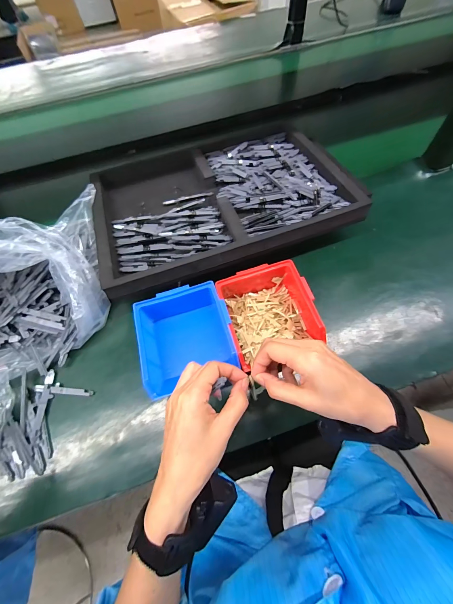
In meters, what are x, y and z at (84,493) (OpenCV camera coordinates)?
(-0.183, 0.246, 0.332)

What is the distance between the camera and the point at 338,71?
2.698 feet

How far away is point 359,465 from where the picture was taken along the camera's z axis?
0.453 metres

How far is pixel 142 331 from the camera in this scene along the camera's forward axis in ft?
1.172

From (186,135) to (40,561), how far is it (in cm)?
137.9

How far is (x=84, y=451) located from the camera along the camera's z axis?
1.150 ft

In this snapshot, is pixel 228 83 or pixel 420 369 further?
pixel 228 83

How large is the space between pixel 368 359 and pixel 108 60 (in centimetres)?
121.0

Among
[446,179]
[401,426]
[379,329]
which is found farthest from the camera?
[446,179]

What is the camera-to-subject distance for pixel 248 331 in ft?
1.230

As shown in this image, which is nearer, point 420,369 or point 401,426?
point 401,426

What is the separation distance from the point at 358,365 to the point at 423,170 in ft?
1.422

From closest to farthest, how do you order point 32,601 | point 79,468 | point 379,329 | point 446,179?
1. point 79,468
2. point 379,329
3. point 446,179
4. point 32,601

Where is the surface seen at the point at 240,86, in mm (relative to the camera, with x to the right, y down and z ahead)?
(51, -795, 952)

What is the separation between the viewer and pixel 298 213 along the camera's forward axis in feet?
1.406

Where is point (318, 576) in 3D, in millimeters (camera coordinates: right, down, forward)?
(79, 234, 221)

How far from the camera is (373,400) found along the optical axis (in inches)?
9.49

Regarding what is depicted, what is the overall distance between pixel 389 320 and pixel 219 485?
33.5 cm

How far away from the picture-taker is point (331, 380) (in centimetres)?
22.9

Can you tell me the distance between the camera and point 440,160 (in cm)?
52.0

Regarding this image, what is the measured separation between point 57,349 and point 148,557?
0.306 meters

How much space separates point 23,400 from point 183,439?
0.985ft

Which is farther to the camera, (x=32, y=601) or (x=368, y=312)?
(x=32, y=601)
